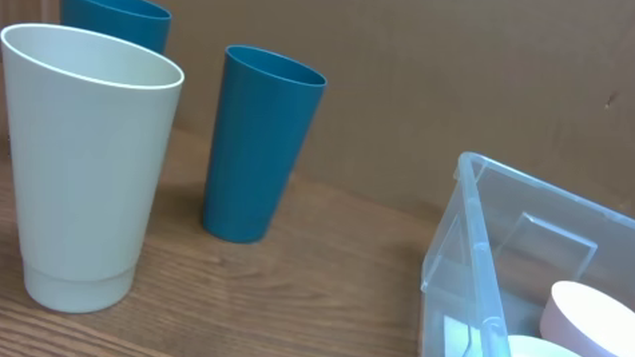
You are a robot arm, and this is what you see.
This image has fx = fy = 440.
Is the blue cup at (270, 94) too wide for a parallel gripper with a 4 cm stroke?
yes

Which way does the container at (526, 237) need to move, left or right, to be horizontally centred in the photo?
left

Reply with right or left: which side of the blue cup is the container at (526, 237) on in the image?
right

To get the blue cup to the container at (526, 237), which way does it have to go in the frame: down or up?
down

